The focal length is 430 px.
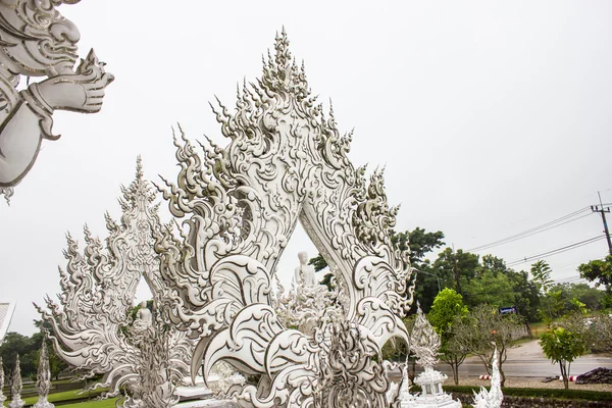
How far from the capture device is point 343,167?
5590 millimetres

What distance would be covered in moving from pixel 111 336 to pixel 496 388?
24.3ft

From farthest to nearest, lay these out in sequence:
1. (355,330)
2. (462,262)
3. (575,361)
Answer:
(462,262), (575,361), (355,330)

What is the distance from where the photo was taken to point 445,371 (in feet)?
74.5

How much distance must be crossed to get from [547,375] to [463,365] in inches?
308

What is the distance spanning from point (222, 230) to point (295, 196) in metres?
1.02

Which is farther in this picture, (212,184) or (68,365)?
(68,365)

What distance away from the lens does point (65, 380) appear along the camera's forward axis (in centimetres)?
2502

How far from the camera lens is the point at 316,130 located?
18.2 ft

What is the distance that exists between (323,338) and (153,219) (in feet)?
22.6

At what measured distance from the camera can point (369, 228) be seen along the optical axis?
5504 mm

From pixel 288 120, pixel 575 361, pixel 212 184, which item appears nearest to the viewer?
pixel 212 184

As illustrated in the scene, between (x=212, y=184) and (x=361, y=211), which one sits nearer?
(x=212, y=184)

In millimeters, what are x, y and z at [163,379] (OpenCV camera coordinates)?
(-1430, 1768, 4348)

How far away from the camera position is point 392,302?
17.7 feet

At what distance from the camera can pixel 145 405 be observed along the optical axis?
4.57 meters

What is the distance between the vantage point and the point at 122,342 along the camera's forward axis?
30.2 feet

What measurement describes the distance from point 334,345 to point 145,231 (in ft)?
27.6

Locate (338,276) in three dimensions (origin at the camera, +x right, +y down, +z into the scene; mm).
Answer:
(390, 886, 5258)

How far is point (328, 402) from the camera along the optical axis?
8.45 feet

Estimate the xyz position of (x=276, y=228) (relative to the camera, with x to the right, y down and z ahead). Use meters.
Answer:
(-0.32, 0.28, 4.80)

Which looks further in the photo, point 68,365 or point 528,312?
point 528,312

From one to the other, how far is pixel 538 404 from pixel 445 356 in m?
7.92
